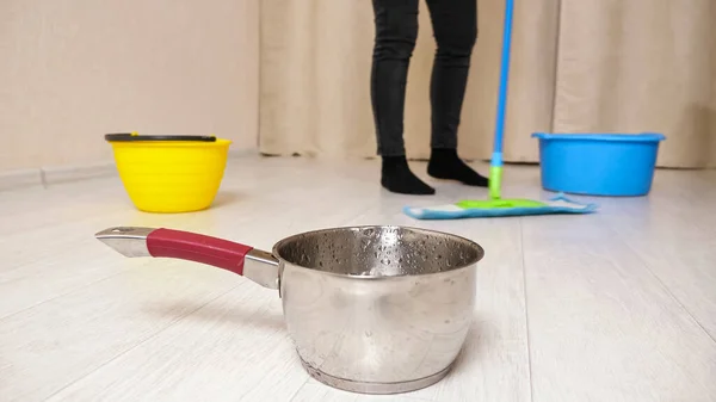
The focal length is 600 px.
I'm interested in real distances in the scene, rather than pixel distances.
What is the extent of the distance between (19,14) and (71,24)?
16 centimetres

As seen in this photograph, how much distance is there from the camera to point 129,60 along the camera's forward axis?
176 cm

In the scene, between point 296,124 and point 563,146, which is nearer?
point 563,146

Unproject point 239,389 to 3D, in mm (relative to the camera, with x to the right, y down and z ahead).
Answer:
(-91, 144, 454)

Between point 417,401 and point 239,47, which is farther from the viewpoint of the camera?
point 239,47

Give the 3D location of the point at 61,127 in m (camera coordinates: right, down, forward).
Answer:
(-0.78, -0.19, 1.56)

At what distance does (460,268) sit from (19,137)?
4.45 ft

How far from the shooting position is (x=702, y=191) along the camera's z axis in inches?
66.4

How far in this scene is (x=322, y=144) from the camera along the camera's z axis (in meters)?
2.61

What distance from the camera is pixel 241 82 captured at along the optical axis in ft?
8.09

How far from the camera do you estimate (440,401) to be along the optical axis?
0.44 m

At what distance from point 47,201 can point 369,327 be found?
3.60 ft

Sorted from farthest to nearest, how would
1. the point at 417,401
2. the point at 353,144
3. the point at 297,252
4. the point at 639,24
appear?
1. the point at 353,144
2. the point at 639,24
3. the point at 297,252
4. the point at 417,401

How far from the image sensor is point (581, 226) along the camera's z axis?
1.14 metres

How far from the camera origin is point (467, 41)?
1565 millimetres

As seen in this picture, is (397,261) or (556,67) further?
(556,67)

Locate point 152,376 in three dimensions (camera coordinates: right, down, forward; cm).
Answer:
(-16, 14, 47)

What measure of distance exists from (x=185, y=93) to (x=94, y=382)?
171 cm

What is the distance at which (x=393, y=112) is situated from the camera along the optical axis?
4.71 ft

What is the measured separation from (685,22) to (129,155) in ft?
6.43

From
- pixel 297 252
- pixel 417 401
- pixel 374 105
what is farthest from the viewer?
pixel 374 105

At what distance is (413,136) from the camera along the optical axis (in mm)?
2469

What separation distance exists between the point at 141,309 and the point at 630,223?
0.95 m
